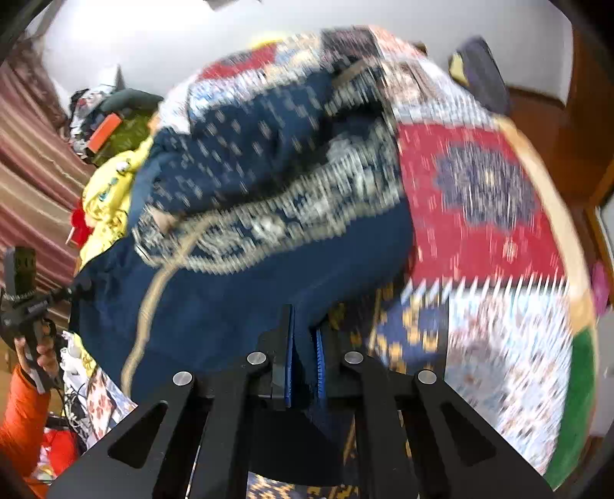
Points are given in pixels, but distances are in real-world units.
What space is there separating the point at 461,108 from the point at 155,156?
63.5 centimetres

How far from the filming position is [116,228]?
0.432m

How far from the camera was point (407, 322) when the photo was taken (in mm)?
137

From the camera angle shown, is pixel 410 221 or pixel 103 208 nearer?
pixel 410 221

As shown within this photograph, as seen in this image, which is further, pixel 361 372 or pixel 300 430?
pixel 300 430

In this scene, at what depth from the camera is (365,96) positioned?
242mm

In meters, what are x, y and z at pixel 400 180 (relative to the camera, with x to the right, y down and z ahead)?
(0.095, -0.069, 0.201)

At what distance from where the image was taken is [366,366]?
69 mm

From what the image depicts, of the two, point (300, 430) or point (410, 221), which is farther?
point (410, 221)

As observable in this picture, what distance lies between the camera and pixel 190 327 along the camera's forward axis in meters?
0.176

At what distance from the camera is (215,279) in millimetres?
203

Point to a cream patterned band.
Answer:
(276, 219)

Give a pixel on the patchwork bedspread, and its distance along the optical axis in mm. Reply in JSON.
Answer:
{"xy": [480, 215], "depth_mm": 149}

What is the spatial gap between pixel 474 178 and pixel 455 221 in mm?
57

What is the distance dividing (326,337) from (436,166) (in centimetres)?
19.5

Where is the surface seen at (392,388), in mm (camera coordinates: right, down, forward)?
(30, 44, 64)

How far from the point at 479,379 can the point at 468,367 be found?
0.013 metres

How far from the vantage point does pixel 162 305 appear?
7.82 inches

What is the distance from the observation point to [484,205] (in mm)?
151
